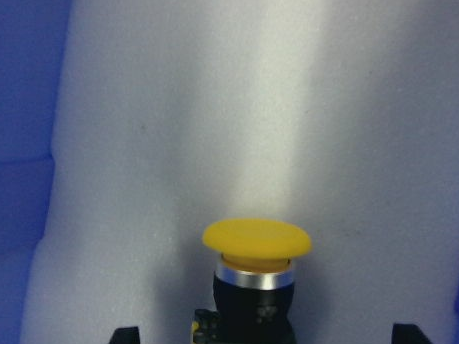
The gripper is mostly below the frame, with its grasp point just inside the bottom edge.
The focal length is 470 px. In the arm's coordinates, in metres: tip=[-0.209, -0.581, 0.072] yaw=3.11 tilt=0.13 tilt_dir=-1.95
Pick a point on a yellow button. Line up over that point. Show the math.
Yellow button: at (251, 244)
Spot straight below the gripper: (263, 340)
Error right in the image ≈ -0.003 m
Error up in the image ≈ 0.033 m
Image right, in the arm's axes = (cos(yaw), sin(yaw)) = (cos(3.11), sin(3.11)) = (-1.000, 0.032)
Image up, in the arm's axes = (-sin(yaw), cos(yaw)) = (-0.032, -1.000)
Move = error right × image right + error up × image up = -0.003 × (-1.000, 0.032) + 0.033 × (-0.032, -1.000) = (0.002, -0.033) m
Target = tip + move = (-0.209, -0.581) + (0.002, -0.033) = (-0.207, -0.614) m
Length of the move = √(0.002² + (-0.033)²) = 0.033 m
Lined up before the move (within 0.02 m)? 0.033 ≥ 0.02, so no
